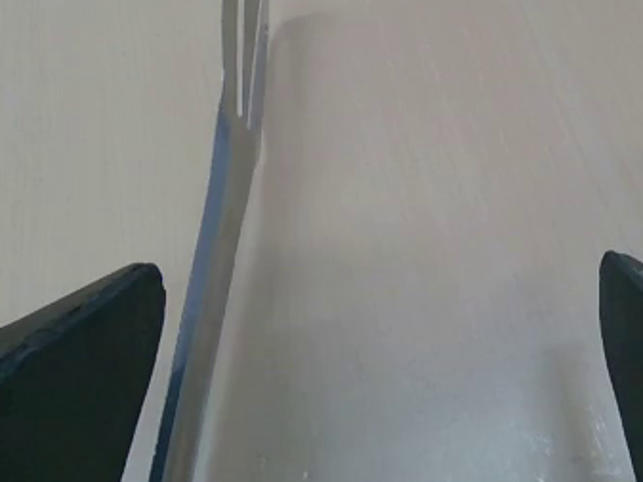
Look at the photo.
[request] Estimate how far from the lens point x=418, y=412 is.
[reply] Depth: 0.171 metres.
[request] How far into the scene is point x=592, y=307, counting from the camera?
[reply] The camera is 0.176 metres from point x=592, y=307.
[request] Tell me: point x=71, y=362 or point x=498, y=345, which is nearer the camera?
[reply] Point x=71, y=362, by the look of it.
[request] Can you measure point x=71, y=362 to point x=279, y=277?
[reply] It's about 0.078 metres.
[request] Find out if point x=300, y=362 is farther than 0.083 metres from the camera
[reply] yes
